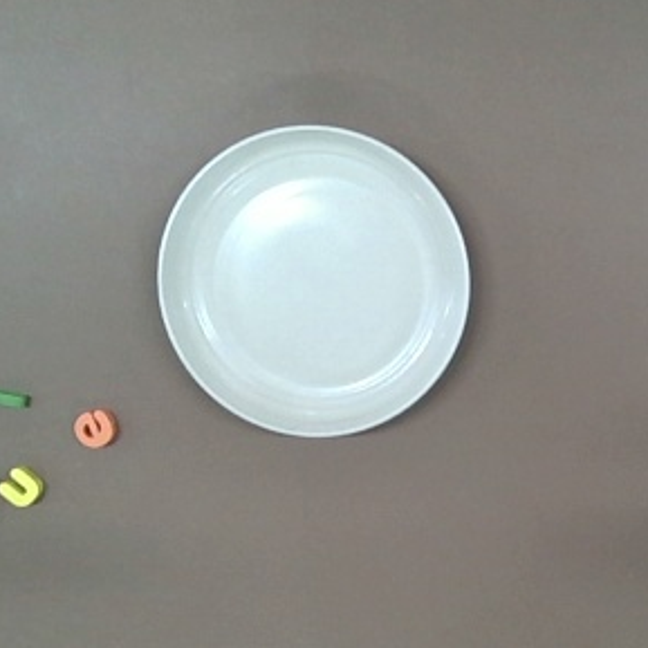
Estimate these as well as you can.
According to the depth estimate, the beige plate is 57.4 centimetres from the camera.
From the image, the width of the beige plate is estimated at 20.2 centimetres.
